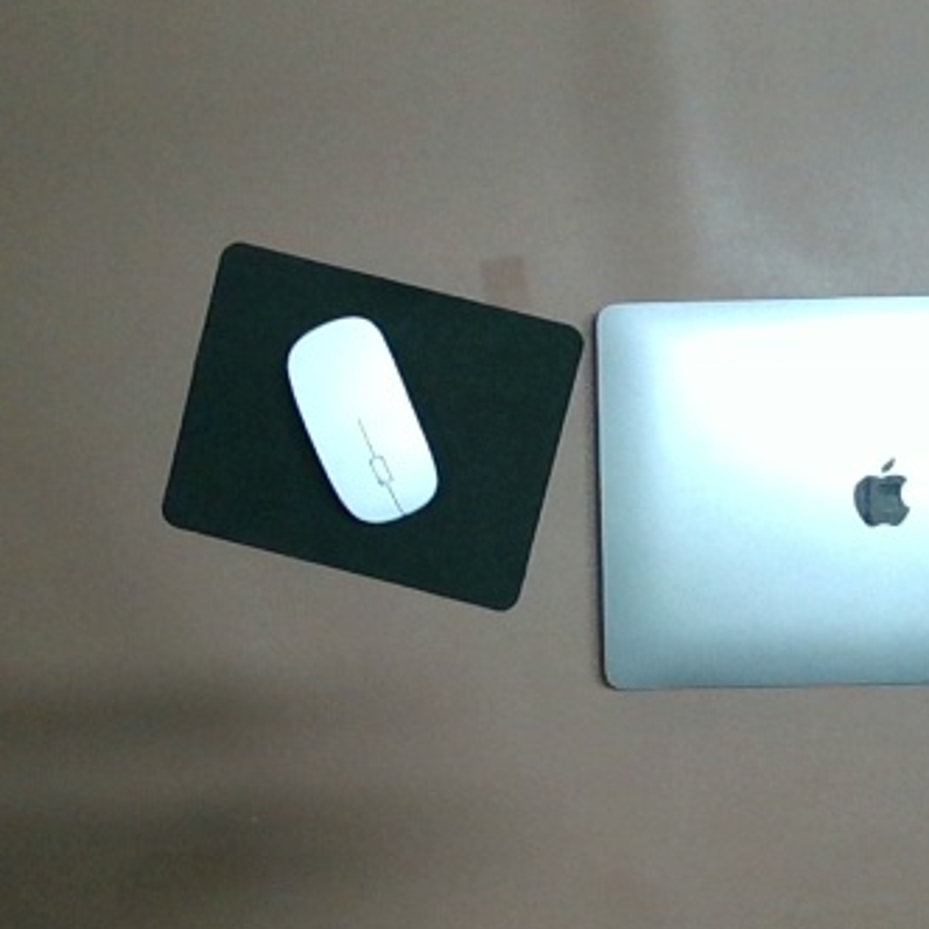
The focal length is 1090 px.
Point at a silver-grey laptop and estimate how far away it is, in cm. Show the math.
Position in the image: (860, 488)
Edge pixels: (876, 300), (884, 680)
Size in pixels = √((884 − 876)² + (680 − 300)²) = 380 px
Actual size ≈ 20.8 cm
Distance = focal length × actual size ÷ size in pixels = 1090 × 20.8 ÷ 380 = 59.7 cm
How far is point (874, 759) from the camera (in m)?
0.609
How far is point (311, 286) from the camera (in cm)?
59.9
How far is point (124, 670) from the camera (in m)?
0.618
